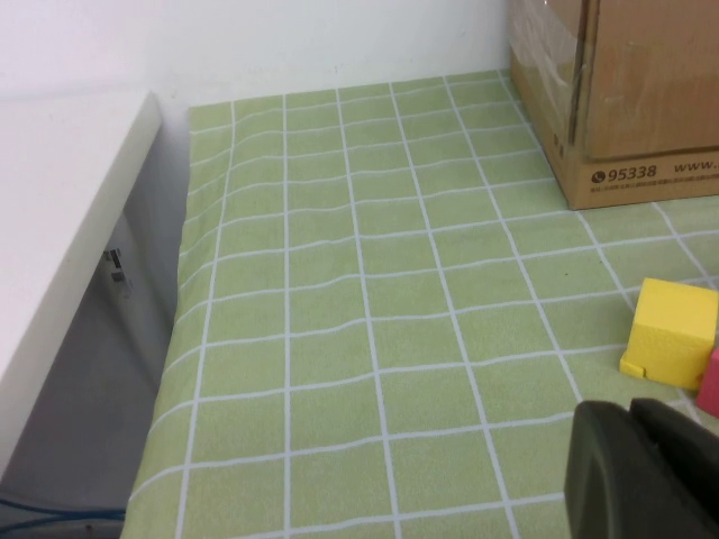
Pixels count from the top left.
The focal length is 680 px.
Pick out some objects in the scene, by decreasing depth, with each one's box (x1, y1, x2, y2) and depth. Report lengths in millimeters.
brown cardboard box: [510, 0, 719, 209], 408 mm
yellow block: [620, 278, 719, 390], 334 mm

